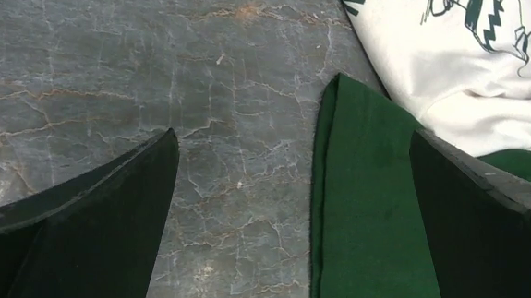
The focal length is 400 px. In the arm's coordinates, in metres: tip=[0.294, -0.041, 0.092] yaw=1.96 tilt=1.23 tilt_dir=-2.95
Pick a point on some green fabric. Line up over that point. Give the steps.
Green fabric: pixel (372, 268)
Where the gripper would land: (220, 164)
Gap right in the image ≈ 0.103 m
Gap up in the image ≈ -0.058 m
Image right, in the arm's axes = (cos(yaw), sin(yaw)) = (cos(1.96), sin(1.96)) = (-0.379, 0.925)
Image up, in the arm's axes = (-sin(yaw), cos(yaw)) = (-0.925, -0.379)
Move = gap right × image right + gap up × image up = 0.103 × (-0.379, 0.925) + (-0.058) × (-0.925, -0.379) = (0.015, 0.117) m
New position = tip + move = (0.294, -0.041) + (0.015, 0.117) = (0.309, 0.076) m
Distance to move = √(0.015² + 0.117²) = 0.118 m
Lined up before the move (within 0.02 m)? 0.118 ≥ 0.02, so no
